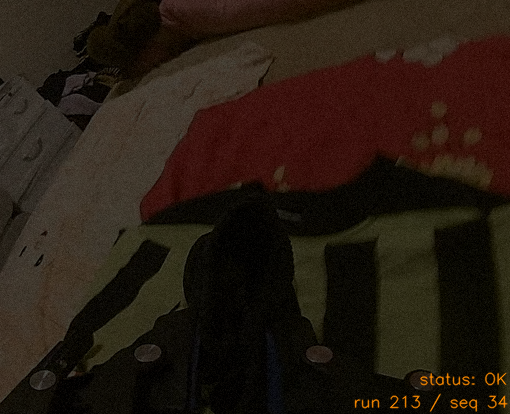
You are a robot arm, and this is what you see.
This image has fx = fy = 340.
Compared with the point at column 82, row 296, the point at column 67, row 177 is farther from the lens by 0.344 m.
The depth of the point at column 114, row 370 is 0.072 m.
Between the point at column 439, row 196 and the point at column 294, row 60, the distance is 0.392 m.
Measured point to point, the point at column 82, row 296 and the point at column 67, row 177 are 0.463 m apart.
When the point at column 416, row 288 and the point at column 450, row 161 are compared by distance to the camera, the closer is the point at column 416, row 288.
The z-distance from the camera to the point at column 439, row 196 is 0.234 m.
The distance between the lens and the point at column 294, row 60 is 0.537 m.
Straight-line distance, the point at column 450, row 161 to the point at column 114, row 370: 0.286 m.
